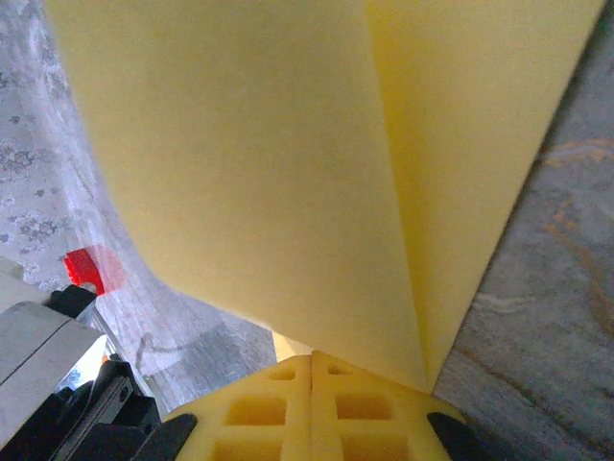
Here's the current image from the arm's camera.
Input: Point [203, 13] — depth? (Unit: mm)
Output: Looks like 81 mm.
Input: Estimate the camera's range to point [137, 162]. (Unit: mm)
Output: Maybe 144 mm.
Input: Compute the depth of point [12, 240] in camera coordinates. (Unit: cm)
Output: About 59.1 cm.
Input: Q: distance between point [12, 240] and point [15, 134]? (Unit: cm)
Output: Roughly 16.6 cm in a straight line.
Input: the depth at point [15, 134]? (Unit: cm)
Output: The camera is 56.8 cm from point [15, 134].
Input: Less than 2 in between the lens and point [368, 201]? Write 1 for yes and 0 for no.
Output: 0
